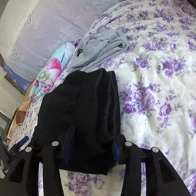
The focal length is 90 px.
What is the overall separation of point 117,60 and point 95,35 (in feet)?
0.55

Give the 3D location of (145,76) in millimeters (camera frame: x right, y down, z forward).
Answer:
(88, -40, 151)

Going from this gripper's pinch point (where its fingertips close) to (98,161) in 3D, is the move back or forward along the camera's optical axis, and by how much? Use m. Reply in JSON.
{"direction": "back", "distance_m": 0.028}

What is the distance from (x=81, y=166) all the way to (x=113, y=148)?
61 millimetres

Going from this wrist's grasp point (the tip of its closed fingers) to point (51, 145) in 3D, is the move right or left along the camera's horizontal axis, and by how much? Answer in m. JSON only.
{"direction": "left", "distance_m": 0.035}

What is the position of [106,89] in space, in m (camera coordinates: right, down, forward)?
(0.013, -0.012, 0.133)

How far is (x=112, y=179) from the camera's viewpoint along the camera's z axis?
8.1 cm

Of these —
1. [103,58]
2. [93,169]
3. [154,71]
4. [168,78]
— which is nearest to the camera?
[93,169]

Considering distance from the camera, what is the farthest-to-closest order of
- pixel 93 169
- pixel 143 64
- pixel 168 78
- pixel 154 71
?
pixel 143 64 → pixel 154 71 → pixel 168 78 → pixel 93 169

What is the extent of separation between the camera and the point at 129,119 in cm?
12.4

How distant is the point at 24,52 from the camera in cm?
66.6

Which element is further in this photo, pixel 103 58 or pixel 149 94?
pixel 103 58

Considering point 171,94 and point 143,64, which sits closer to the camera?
point 171,94

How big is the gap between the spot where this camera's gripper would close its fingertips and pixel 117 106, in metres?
0.05

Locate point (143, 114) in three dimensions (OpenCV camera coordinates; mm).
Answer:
(63, 22, 117)

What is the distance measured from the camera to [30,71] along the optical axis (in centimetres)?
90.6

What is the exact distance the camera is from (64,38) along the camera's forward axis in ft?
1.97

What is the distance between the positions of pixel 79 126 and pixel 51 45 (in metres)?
0.83

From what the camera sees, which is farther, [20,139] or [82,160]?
[20,139]

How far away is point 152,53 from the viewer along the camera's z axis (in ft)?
0.54

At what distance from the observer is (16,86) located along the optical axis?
1306 mm

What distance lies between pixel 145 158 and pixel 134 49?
254 mm

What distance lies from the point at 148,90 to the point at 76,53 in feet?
1.26

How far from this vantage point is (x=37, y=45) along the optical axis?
0.64 meters

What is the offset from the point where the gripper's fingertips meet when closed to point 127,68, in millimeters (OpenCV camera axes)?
(72, -110, 67)

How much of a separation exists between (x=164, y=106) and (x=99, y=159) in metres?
0.11

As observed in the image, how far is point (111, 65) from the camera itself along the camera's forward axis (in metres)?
0.23
